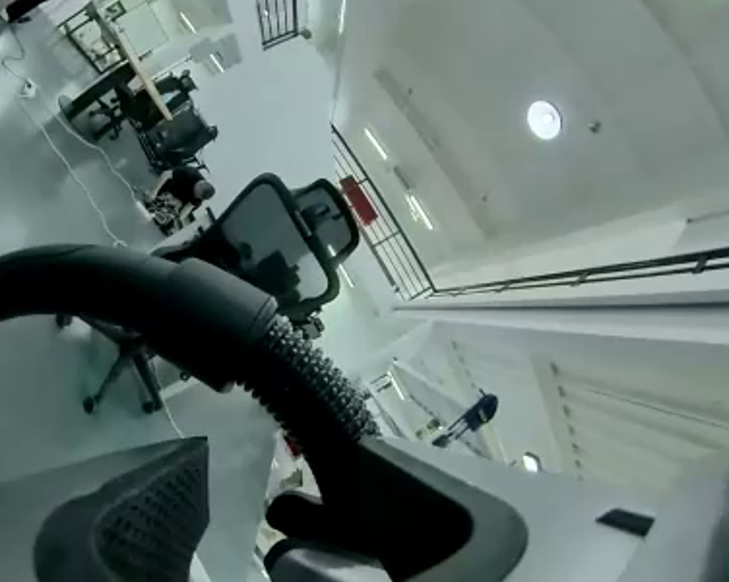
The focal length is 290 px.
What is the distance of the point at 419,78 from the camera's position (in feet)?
20.804

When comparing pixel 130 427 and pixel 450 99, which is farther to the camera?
pixel 450 99

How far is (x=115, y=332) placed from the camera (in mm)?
983

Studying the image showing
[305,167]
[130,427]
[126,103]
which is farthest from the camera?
[305,167]

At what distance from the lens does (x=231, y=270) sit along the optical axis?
97.1 centimetres

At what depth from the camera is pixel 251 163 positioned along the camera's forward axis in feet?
14.389

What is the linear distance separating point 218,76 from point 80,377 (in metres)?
5.958

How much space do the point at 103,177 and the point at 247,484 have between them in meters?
2.760

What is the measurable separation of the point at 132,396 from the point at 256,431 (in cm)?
158.2

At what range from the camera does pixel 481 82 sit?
514.8 centimetres

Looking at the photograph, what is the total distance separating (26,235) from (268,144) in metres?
4.387

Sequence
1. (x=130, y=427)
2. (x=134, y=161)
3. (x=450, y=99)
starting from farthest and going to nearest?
(x=450, y=99) → (x=134, y=161) → (x=130, y=427)

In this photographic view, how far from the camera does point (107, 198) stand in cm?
168.9

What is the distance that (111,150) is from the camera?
2159 millimetres

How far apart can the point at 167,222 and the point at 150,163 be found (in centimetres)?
178.8

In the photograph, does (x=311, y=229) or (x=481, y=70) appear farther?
(x=481, y=70)

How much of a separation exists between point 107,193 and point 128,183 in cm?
72.1

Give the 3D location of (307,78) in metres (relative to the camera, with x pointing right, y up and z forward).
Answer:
(-0.882, 4.068, 4.848)

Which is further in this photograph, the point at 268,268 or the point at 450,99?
the point at 450,99

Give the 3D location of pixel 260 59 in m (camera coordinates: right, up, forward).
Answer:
(-1.762, 4.613, 4.649)

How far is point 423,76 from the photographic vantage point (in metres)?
6.209

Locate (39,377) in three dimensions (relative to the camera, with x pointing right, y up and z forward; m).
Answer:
(-1.084, -0.307, 0.588)

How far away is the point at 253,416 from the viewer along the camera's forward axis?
100.06 inches
